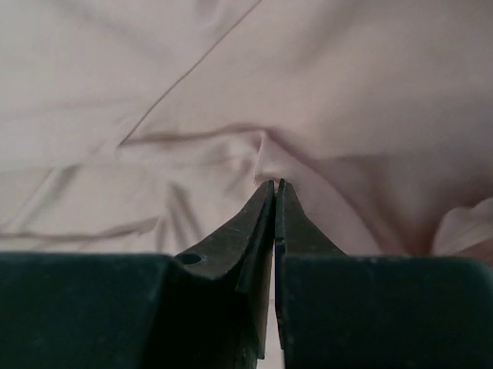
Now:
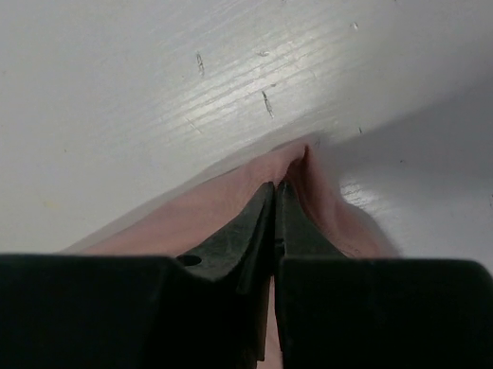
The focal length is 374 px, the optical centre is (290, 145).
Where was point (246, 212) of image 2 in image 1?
on the gripper
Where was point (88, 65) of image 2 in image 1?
out of view
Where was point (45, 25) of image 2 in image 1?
out of view
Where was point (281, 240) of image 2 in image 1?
on the gripper
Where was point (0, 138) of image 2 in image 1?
out of view
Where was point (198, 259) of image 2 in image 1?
on the gripper
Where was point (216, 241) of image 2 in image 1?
on the gripper
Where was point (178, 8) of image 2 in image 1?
out of view
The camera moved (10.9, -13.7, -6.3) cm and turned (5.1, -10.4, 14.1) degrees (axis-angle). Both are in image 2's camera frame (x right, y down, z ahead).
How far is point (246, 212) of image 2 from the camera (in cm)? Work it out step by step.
In image 1: it moves with the camera, so can't triangulate
Estimated depth ~ 10.9 cm
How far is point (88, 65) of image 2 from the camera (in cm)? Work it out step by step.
In image 1: out of view, so can't triangulate
Estimated depth ~ 19.4 cm
